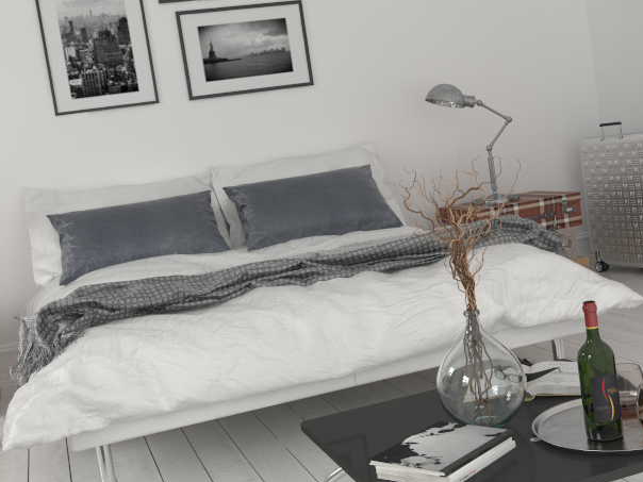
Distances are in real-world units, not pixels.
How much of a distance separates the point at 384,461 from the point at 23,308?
10.7 ft

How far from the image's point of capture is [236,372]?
9.81ft

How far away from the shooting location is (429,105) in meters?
5.66

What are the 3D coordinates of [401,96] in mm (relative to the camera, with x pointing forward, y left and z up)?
(5602, -480, 863)

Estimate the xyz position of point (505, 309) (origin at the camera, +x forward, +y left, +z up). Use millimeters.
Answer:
(3225, -632, -234)

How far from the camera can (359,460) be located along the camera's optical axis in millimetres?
2158

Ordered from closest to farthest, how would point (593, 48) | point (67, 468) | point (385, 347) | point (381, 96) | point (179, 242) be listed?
point (385, 347)
point (67, 468)
point (179, 242)
point (381, 96)
point (593, 48)

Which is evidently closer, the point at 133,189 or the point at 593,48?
the point at 133,189

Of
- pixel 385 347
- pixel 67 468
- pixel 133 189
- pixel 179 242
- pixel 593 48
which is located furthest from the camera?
pixel 593 48

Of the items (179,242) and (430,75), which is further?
(430,75)

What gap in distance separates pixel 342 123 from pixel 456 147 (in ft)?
2.43

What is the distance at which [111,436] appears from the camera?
117 inches

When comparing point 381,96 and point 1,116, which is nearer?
point 1,116

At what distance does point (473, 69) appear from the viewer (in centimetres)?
573

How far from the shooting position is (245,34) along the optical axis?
5303 millimetres

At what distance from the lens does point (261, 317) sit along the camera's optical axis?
3.13 m

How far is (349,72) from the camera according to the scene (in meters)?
5.50

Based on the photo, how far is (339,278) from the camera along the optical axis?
3.52 m

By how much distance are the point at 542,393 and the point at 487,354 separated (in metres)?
0.31

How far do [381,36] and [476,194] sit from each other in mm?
1122

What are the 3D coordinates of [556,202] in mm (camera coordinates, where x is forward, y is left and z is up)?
(5141, -1293, 211)

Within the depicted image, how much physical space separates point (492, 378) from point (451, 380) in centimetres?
9

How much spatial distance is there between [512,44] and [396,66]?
0.79 meters
